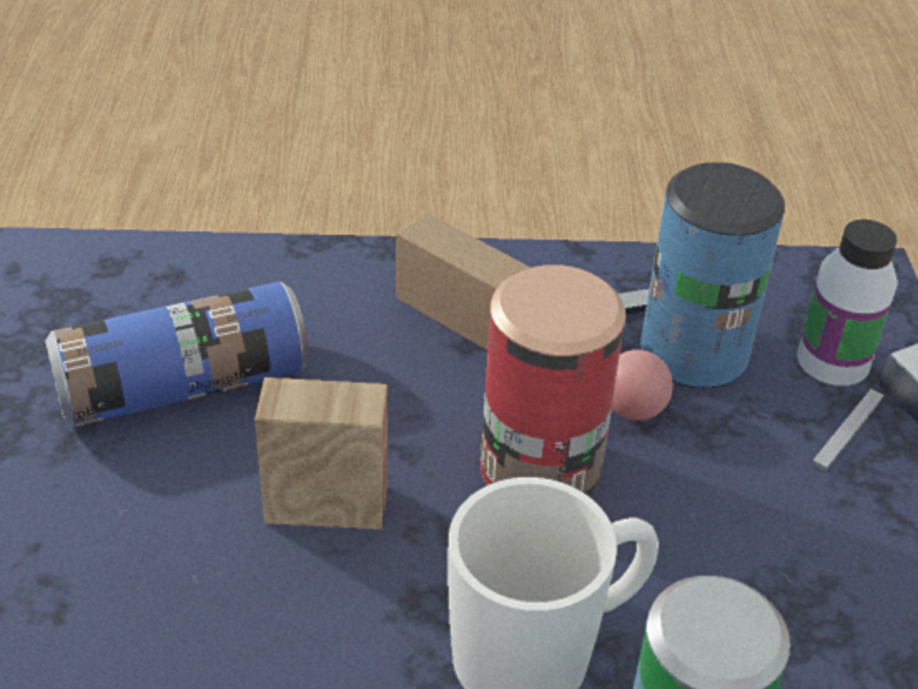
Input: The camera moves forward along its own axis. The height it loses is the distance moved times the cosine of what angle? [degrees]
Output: 48 degrees
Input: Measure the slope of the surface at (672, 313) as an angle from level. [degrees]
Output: 90 degrees
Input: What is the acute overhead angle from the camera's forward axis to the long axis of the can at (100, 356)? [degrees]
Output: 66 degrees
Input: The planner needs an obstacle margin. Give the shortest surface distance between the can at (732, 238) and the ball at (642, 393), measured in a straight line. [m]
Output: 0.011 m
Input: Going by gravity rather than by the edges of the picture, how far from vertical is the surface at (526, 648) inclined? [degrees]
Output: 2 degrees
